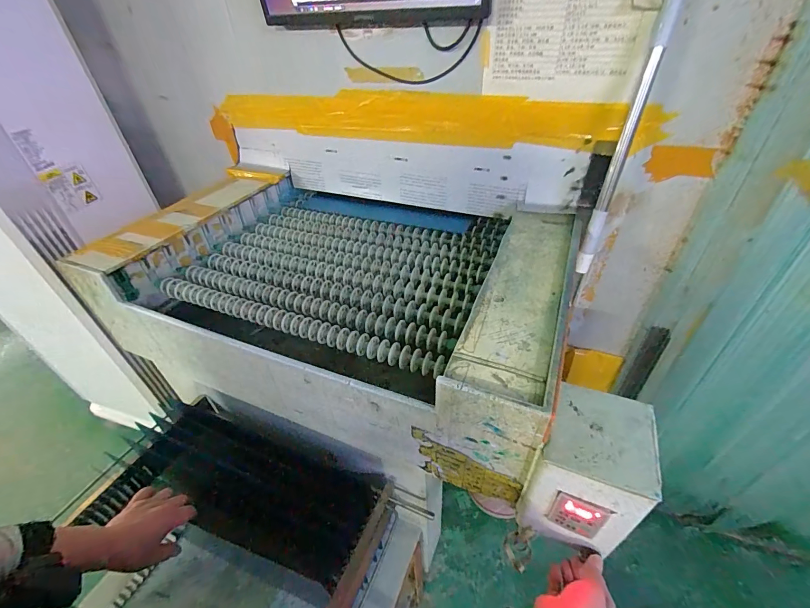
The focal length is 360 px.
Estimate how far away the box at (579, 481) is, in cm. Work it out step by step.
Edges: (629, 398), (575, 544)
Actual size ~ 22.5 cm
Apparent size = sqrt((629 - 575)**2 + (544 - 398)**2) = 156 px
Depth = focal length * actual size / apparent size = 360 * 22.5 / 156 = 51.9 cm
